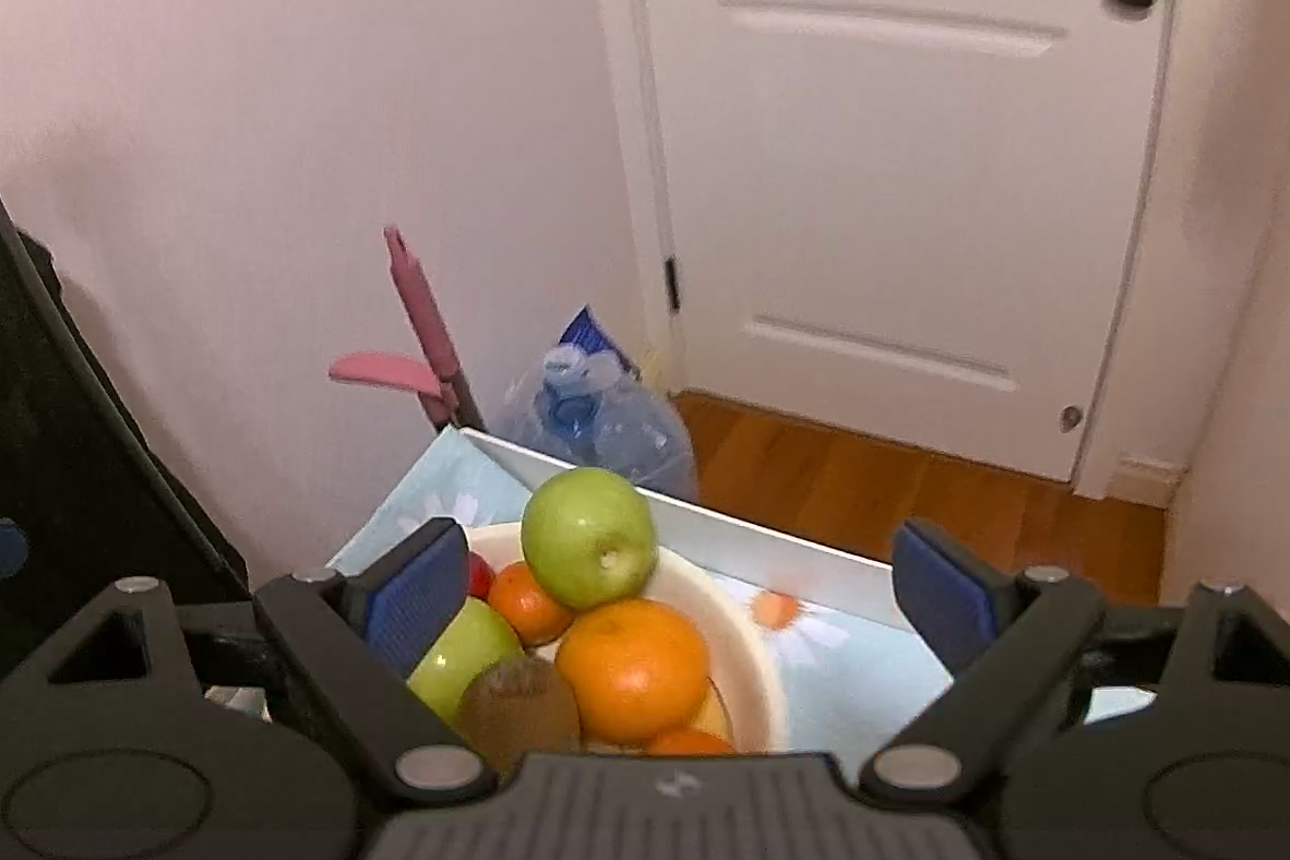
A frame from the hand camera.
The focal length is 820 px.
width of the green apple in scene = 5.2 centimetres
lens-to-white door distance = 110.3 centimetres
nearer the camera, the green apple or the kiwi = the kiwi
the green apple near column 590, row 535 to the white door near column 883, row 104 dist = 96.7 centimetres
